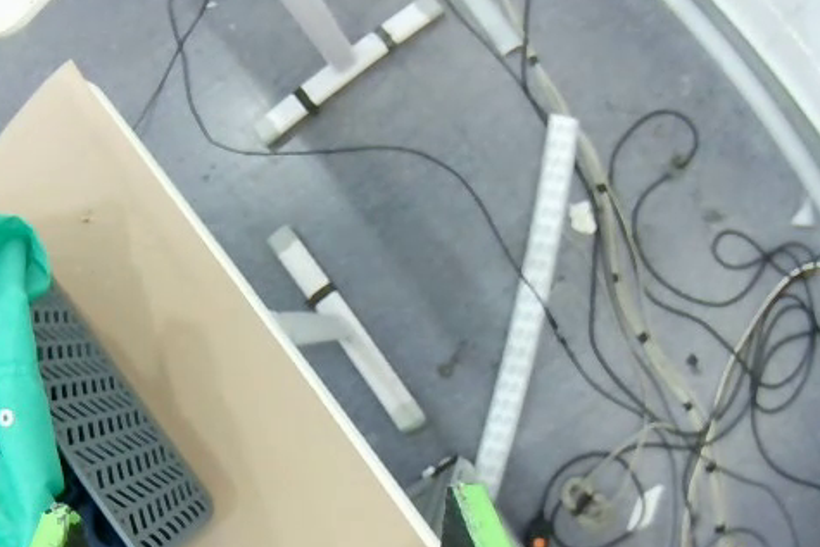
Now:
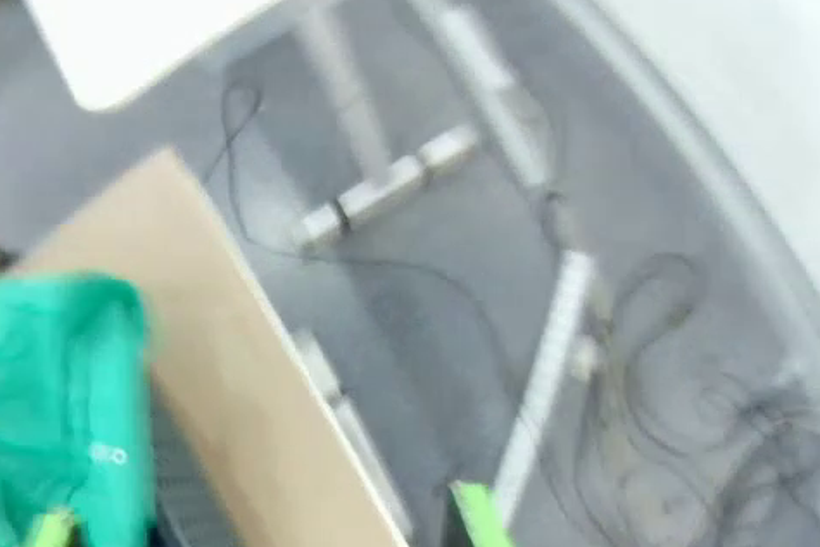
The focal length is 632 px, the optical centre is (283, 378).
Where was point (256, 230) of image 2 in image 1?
[218, 132]
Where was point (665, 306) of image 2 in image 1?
[662, 160]
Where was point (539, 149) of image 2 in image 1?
[506, 7]
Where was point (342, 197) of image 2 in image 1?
[306, 85]
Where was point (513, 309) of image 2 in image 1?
[500, 178]
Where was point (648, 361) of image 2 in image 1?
[651, 220]
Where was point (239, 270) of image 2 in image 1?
[152, 179]
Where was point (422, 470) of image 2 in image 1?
[424, 358]
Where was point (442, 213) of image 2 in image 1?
[411, 86]
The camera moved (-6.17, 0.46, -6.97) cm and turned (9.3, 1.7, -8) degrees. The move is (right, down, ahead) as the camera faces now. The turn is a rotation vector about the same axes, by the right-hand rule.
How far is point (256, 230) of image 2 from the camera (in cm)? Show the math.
Match in image 1: (218, 132)
Lens distortion: too large to triangulate
Depth by eye ~ 154.6 cm
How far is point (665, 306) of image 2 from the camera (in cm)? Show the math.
Match in image 1: (662, 160)
Lens distortion: too large to triangulate
Depth by eye ~ 123.4 cm
